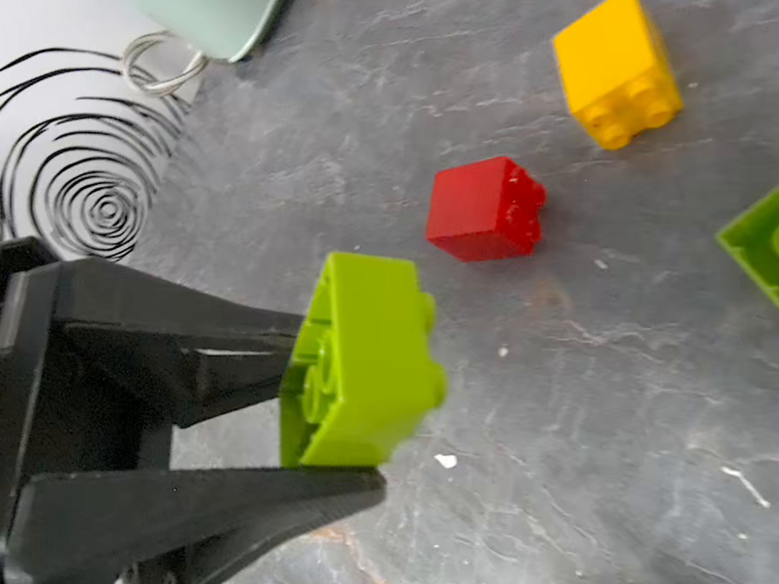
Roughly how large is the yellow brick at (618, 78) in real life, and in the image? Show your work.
Actual span ≈ 4.9 cm
Edges: (585, 15), (645, 130)
Apparent span = √((645 - 585)² + (130 - 15)²) = 130 px
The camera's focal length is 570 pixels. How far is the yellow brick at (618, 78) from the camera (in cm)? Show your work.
Distance from the camera = focal length · actual span / apparent span = 570 · 4.9 / 130 = 21.5 cm
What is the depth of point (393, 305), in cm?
11.6
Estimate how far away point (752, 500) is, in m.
0.181
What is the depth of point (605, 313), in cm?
22.9
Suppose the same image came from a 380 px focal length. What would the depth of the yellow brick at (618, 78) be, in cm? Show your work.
Distance from the camera = focal length · actual span / apparent span = 380 · 4.9 / 130 = 14.3 cm
